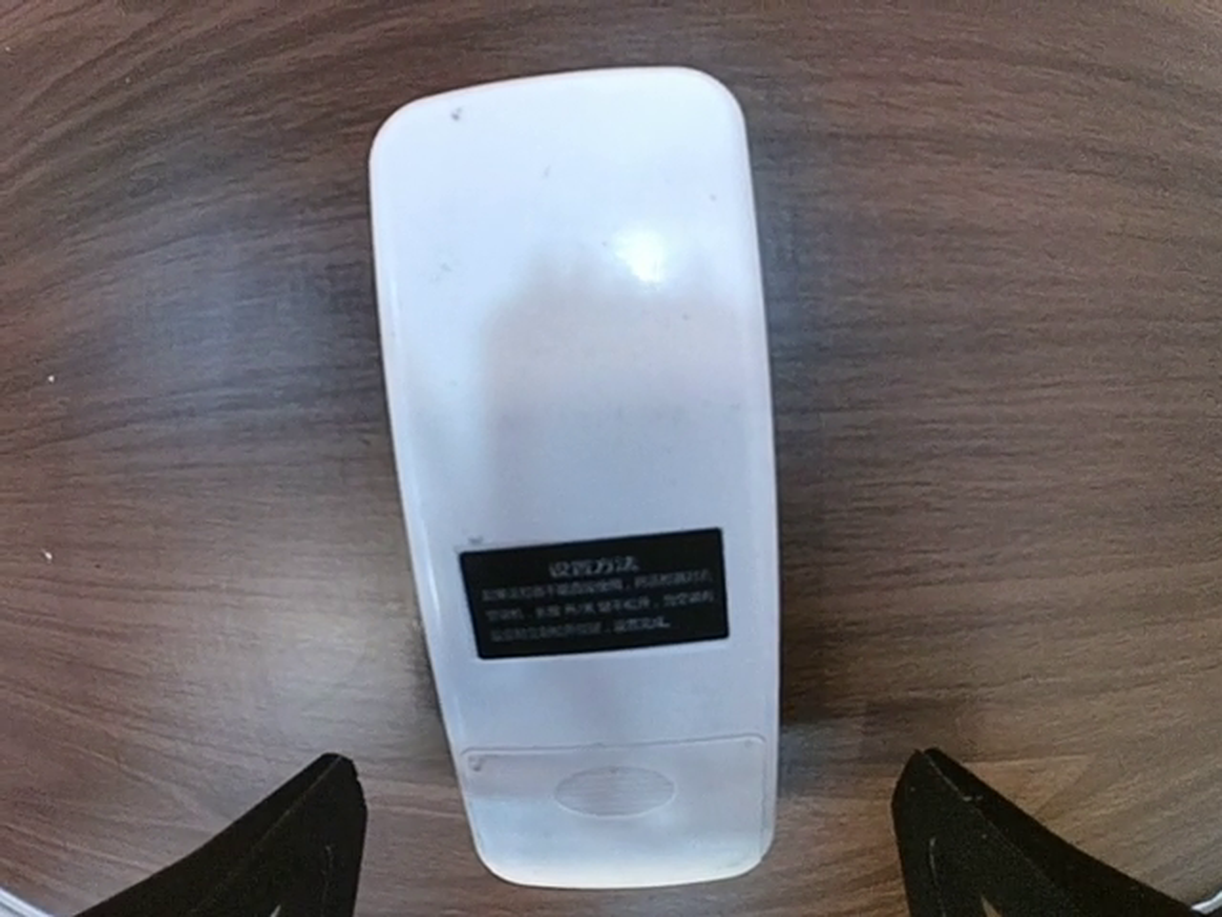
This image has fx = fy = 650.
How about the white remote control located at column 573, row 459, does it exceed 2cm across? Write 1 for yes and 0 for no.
1

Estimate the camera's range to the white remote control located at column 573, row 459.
Approx. 8.5cm

